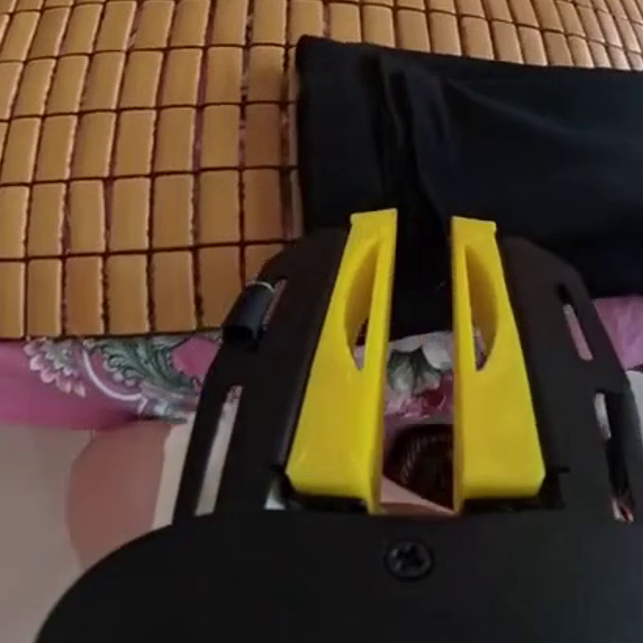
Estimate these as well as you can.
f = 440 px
(1) Kindly provide the distance between pixel x=141, y=129 and pixel x=418, y=379. Report lengths in millimetres.
Solution: I get 277 mm.
(2) Kindly provide the distance between pixel x=196, y=8 and pixel x=576, y=89. Report lengths in millimetres.
Solution: I get 344 mm.
(3) Kindly provide the distance between pixel x=323, y=82 and pixel x=416, y=404. Report lengths in millimetres.
Solution: I get 257 mm.
(4) Range to pixel x=398, y=83? Report lengths in millimetres.
Solution: I'd say 285 mm.
(5) Find the distance between pixel x=418, y=379 and the camera. Report lengths in millimetres.
Solution: The depth is 331 mm.
(6) what depth is pixel x=416, y=404 at
Report lengths in millimetres.
Solution: Maybe 348 mm.
